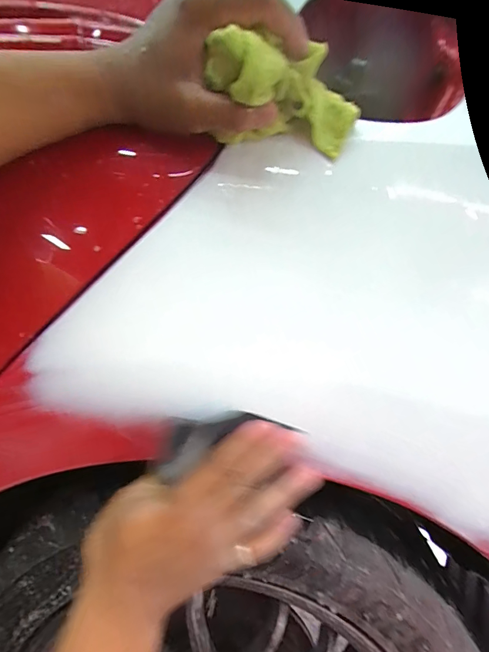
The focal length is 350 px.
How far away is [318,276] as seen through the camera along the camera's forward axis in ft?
1.149

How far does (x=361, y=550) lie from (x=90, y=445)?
256mm

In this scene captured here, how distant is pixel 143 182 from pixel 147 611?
31.2 cm

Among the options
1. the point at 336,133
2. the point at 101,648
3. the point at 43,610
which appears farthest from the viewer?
the point at 43,610

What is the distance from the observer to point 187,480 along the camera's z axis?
0.258 m

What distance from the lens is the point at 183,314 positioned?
333mm

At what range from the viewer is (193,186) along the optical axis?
0.915 ft

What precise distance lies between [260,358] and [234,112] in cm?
22.5

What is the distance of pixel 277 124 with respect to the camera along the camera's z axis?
0.887ft

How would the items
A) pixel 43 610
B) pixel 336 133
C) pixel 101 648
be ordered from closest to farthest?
pixel 101 648 < pixel 336 133 < pixel 43 610

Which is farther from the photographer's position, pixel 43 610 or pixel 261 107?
pixel 43 610

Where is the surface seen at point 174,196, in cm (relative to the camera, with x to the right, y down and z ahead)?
(-5.6, -10.2, 27.9)

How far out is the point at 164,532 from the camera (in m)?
0.246

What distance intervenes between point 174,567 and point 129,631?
0.143 feet

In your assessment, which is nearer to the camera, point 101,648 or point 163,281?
point 101,648

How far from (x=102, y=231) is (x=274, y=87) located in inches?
7.79

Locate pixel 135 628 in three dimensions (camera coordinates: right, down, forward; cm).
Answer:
(-7.2, 20.0, 23.4)

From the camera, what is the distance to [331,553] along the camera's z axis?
1.030 feet

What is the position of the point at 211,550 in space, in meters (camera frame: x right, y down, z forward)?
(-0.025, 0.166, 0.260)

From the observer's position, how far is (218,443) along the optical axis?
268 millimetres

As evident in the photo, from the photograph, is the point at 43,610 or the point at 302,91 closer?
the point at 302,91

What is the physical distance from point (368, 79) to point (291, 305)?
240mm

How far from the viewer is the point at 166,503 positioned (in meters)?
0.251
